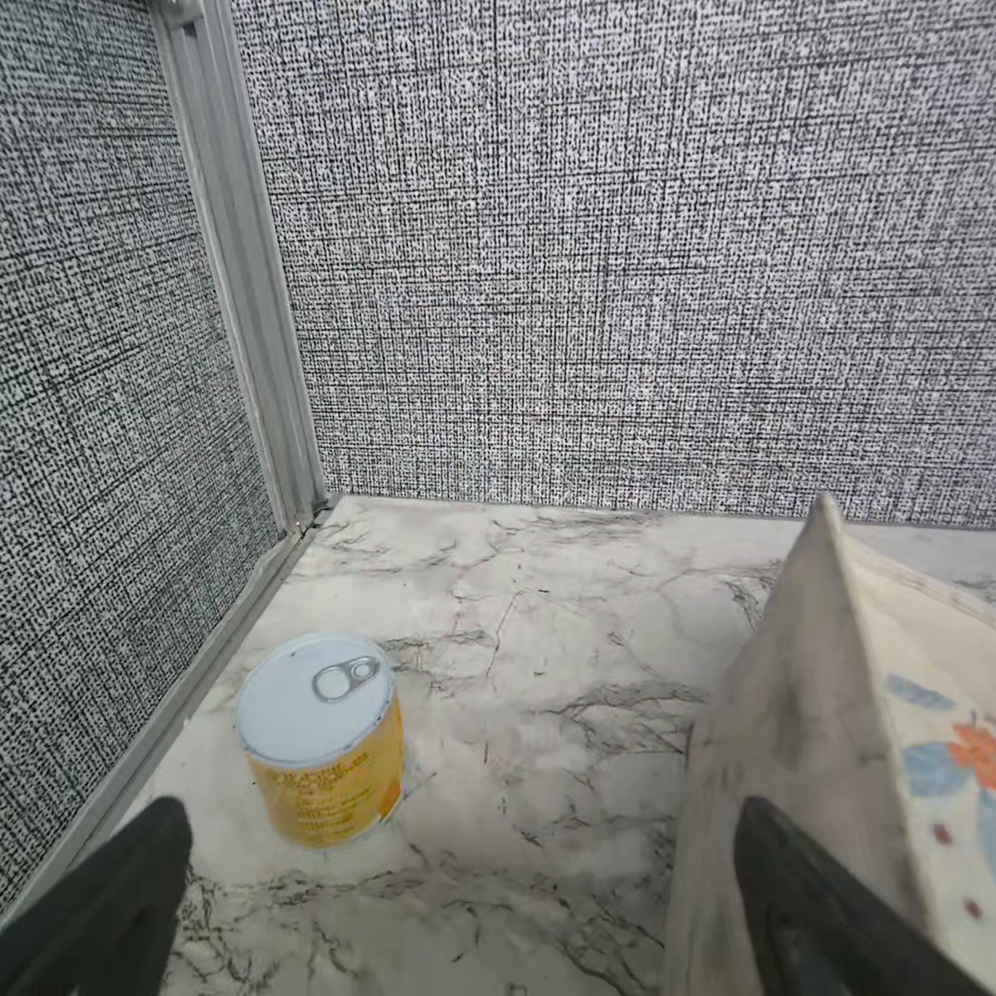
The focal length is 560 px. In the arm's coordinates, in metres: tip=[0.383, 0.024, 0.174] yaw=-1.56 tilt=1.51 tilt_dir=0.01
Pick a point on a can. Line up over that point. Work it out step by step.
Can: pixel (325, 752)
Spot straight below the gripper: below the picture
Offset right in the picture ≈ -0.056 m
Offset up in the picture ≈ 0.096 m
Picture right, in the arm's axes = (cos(yaw), sin(yaw)) = (cos(-1.56), sin(-1.56)) = (0.011, -1.000)
Picture up, in the arm's axes = (-sin(yaw), cos(yaw)) = (1.000, 0.011)
Move = offset right · picture right + offset up · picture up = -0.056 · (0.011, -1.000) + 0.096 · (1.000, 0.011) = (0.095, 0.057) m
New position = tip + move = (0.383, 0.024) + (0.095, 0.057) = (0.478, 0.081) m
Length of the move = √(0.095² + 0.057²) = 0.111 m
Lined up before the move (within 0.02 m)? 0.111 ≥ 0.02, so no
